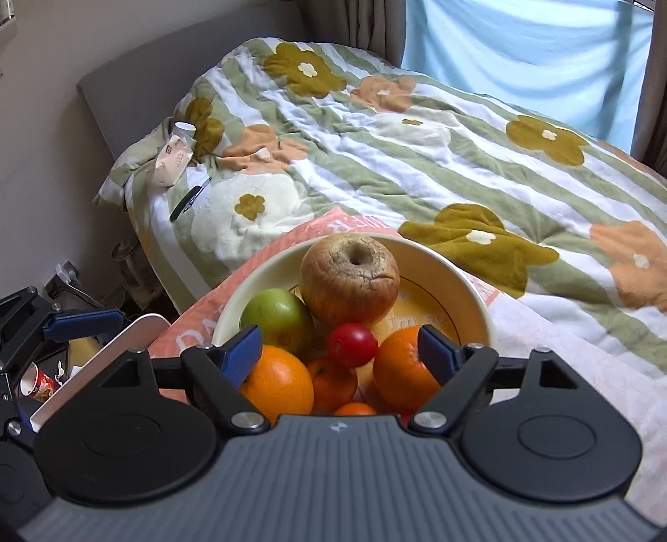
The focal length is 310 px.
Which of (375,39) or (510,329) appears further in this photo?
(375,39)

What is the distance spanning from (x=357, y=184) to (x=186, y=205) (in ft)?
1.375

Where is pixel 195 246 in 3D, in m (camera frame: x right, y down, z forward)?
(-0.306, -0.025, 0.623)

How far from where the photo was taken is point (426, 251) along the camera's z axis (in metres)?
0.241

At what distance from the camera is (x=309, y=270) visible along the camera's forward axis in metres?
0.207

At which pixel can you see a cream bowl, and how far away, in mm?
(471, 288), 213 mm

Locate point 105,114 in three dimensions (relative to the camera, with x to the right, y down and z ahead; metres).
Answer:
(-0.800, -0.495, 0.764)

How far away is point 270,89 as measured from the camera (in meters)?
0.934

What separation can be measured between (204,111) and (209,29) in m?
0.466

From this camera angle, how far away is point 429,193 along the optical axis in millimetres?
636

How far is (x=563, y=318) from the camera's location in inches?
15.66

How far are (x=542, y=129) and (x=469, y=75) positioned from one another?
1.925 ft

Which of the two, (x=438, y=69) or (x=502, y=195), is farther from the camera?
(x=438, y=69)

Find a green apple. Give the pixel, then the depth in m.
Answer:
[277,319], 0.198 m

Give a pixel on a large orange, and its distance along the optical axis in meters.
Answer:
(279,386), 0.151 meters

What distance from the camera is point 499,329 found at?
223mm

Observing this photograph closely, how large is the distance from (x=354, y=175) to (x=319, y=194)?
0.327ft

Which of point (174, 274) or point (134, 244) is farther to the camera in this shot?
point (134, 244)

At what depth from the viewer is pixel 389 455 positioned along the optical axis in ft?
0.156

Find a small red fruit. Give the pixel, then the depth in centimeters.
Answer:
(352, 344), 17.9 centimeters

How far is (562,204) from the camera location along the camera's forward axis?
55.7 centimetres

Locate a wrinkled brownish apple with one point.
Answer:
(349,279)

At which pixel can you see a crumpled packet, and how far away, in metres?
(173, 161), 0.761 metres
